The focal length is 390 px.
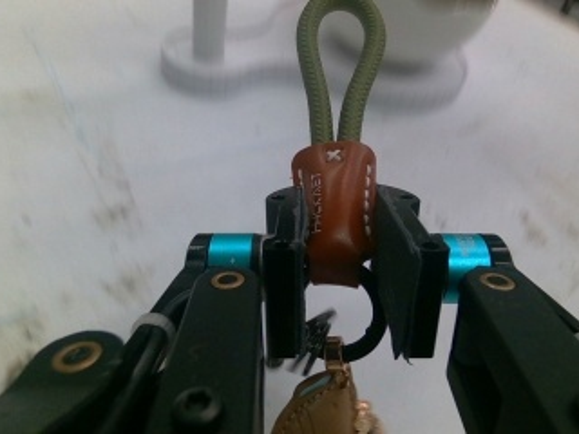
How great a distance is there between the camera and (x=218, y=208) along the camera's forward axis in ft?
0.608

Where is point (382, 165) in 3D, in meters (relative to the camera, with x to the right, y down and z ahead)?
(0.056, -0.031, 0.234)

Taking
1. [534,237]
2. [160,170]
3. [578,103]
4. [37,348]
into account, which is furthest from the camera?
[578,103]

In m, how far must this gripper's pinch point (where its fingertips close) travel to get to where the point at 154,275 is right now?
0.082

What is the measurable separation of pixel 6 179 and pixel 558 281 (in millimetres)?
270

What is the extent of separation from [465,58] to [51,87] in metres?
0.359

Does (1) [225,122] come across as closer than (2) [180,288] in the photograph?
No

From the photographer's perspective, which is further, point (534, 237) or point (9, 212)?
point (534, 237)

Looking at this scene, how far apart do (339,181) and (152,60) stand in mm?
208

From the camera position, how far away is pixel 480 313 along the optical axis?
0.215 feet

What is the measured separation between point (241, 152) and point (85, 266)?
98 mm

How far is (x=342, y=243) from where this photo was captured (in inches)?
3.84

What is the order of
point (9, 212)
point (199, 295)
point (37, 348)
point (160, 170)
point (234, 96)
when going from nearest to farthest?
point (199, 295), point (37, 348), point (9, 212), point (160, 170), point (234, 96)

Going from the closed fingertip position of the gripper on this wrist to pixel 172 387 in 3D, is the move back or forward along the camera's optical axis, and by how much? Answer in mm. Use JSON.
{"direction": "back", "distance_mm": 61}

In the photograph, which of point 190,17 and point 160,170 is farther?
point 190,17

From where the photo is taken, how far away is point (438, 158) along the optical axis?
0.827 feet

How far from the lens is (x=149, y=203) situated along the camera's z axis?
7.06 inches

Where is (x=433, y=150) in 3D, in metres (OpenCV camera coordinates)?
(0.096, -0.044, 0.256)

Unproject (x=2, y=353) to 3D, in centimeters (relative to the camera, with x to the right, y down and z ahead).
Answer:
(-9.1, 4.4, 12.7)

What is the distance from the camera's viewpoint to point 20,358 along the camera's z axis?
0.417 feet

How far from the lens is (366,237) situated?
0.100 m

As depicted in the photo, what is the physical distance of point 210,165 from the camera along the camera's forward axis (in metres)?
0.204

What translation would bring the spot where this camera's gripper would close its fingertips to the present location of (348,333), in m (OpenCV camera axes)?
(0.009, 0.040, 0.044)

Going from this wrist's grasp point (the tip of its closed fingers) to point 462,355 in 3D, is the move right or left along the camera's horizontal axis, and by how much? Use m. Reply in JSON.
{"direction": "right", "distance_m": 0.020}

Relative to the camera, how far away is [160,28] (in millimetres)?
290

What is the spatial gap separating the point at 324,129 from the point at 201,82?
0.491 ft

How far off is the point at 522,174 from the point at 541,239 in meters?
0.061
